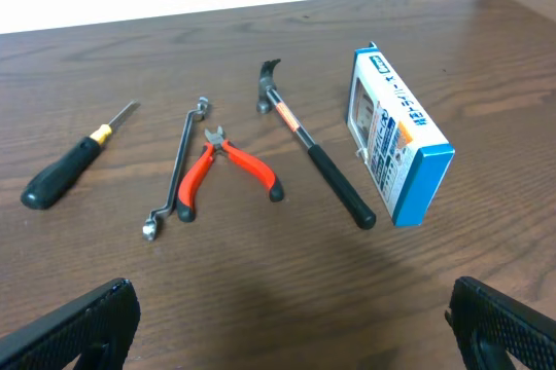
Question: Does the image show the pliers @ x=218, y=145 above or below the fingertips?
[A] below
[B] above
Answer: B

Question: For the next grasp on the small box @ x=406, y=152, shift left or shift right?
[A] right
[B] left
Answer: A

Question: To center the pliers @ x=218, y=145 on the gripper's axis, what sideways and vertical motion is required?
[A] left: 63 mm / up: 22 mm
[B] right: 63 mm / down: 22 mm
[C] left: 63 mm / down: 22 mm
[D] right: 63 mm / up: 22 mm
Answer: C

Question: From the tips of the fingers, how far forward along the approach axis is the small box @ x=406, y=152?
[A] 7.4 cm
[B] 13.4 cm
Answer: B

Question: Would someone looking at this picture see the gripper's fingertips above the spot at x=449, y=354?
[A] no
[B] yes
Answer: B

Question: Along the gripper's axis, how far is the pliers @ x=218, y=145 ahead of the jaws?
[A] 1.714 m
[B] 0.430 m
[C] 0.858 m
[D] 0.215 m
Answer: D

